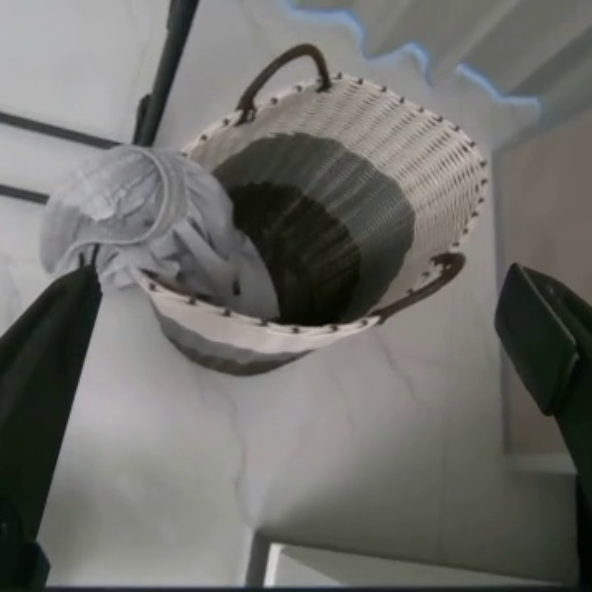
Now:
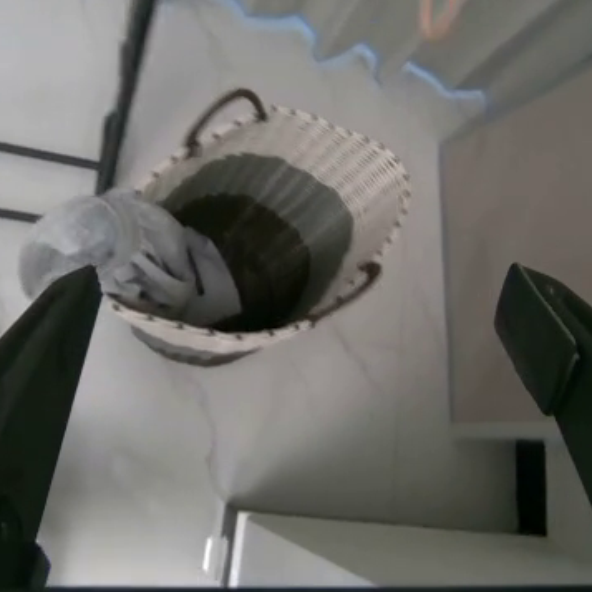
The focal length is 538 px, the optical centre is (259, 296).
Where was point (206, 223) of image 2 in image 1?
[245, 216]
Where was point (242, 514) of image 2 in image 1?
[275, 547]
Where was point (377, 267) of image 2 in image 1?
[458, 257]
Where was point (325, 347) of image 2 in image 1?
[369, 361]
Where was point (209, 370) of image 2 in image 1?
[242, 380]
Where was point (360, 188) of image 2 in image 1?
[425, 177]
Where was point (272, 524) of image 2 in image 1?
[307, 558]
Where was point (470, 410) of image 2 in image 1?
[527, 439]
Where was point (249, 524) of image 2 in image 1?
[283, 558]
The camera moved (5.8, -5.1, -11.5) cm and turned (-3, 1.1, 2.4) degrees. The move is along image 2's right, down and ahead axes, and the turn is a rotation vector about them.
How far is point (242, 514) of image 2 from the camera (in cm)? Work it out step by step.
In image 1: (275, 547)
Lens distortion: small
With the camera's turn undone = (275, 547) rotated by (3, -1.1, -2.4) degrees = (274, 513)
Parallax in x = 274 - 242 = 32 px
Pixels from centre = 274 - 259 = 15 px
Depth = (focal length * move right - pixels from centre * move ahead) / parallax = (538 * 5.8 - 15 * (-11.5)) / 32 = (3120.4 - (-172.5)) / 32 = 3292.9 / 32 = 102.9 cm
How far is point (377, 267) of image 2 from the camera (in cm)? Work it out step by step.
In image 1: (458, 257)
Lens distortion: small
With the camera's turn undone = (458, 257) rotated by (3, -1.1, -2.4) degrees = (445, 221)
Parallax in x = 445 - 377 = 68 px
Pixels from centre = 445 - 259 = 186 px
Depth = (focal length * move right - pixels from centre * move ahead) / parallax = (538 * 5.8 - 186 * (-11.5)) / 68 = (3120.4 - (-2139)) / 68 = 5259.4 / 68 = 77.3 cm
